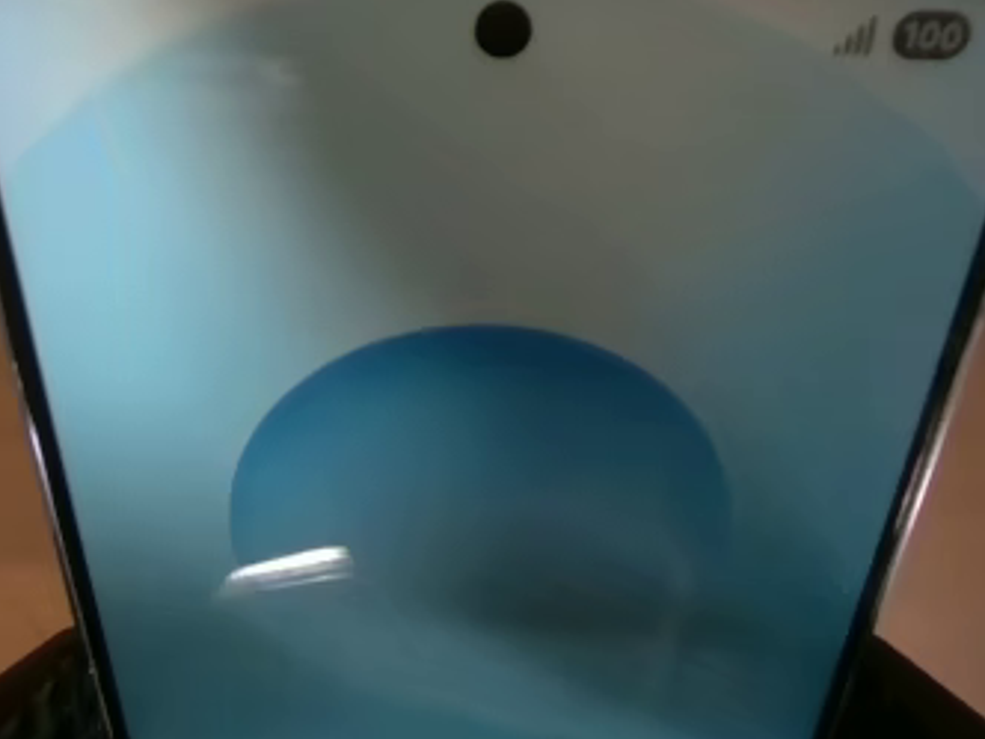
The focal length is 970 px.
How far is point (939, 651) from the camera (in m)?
0.414
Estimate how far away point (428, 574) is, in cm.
7.8
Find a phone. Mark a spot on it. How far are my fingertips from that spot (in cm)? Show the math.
Where the fingertips would meet: at (461, 681), depth ≈ 9.5 cm
Phone: at (499, 221), depth ≈ 6.4 cm
Ahead = object depth − fingertip depth = 6.4 − 9.5 = -3.1 cm
Right of the fingertips ≈ 0.3 cm
Down from the fingertips ≈ -4.2 cm
Distance = √(ahead² + right² + down²) = √((-3.1)² + 0.3² + (-4.2)²) = 5.2 cm
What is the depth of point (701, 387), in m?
0.070
